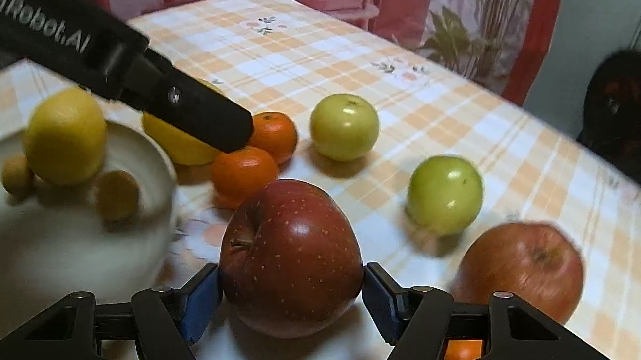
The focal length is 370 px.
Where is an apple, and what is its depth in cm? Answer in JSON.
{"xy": [291, 269], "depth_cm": 11.4}
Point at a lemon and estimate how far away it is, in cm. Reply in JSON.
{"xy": [65, 132], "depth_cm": 18.5}
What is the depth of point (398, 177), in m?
0.248
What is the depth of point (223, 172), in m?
0.204
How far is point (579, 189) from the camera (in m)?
0.253
